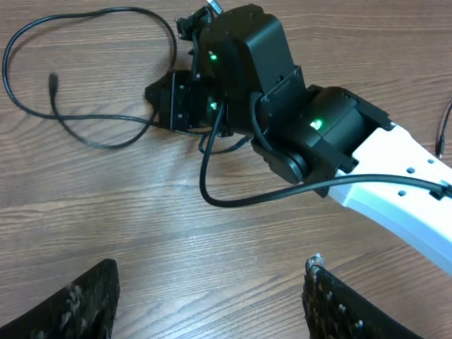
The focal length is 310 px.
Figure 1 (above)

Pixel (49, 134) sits 40.3 cm from the camera.
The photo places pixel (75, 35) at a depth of 42.4 cm.
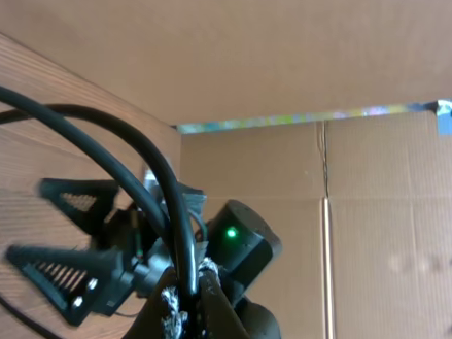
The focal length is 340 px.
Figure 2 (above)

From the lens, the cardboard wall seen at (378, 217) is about 84.9 cm away.
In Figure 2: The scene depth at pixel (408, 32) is 54.3 cm.
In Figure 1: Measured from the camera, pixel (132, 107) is 43.4 cm away.
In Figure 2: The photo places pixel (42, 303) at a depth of 57.1 cm.
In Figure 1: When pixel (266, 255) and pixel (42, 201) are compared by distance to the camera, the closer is pixel (42, 201).
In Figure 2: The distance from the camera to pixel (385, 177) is 86.0 cm.
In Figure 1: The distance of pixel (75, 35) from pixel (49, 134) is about 14.6 cm.
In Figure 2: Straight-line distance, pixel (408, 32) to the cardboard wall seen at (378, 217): 45.8 cm.
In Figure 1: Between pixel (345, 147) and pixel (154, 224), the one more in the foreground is pixel (345, 147).
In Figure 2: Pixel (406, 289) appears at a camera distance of 79.8 cm.
